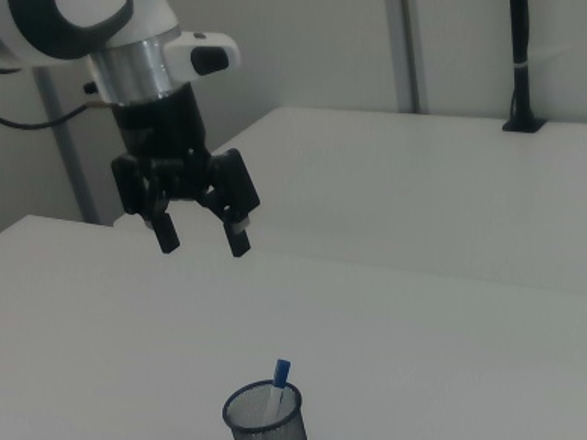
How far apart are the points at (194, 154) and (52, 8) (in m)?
0.194
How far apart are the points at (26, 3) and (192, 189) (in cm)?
23.0
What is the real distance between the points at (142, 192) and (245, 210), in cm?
14.0
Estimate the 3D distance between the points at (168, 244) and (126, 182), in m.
0.075
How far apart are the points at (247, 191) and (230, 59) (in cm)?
12.0
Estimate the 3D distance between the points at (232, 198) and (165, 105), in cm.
10.1
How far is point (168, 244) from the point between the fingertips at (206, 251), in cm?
4.5
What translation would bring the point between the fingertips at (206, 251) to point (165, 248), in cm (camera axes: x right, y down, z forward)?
-4.4, -0.4, 1.1
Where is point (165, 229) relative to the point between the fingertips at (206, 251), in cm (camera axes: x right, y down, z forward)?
-4.3, -2.4, 0.9
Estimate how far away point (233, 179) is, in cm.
84.2
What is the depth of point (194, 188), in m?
0.856
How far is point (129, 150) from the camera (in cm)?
84.3
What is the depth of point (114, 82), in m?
0.793
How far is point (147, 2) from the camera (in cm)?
77.7
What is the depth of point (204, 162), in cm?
84.9
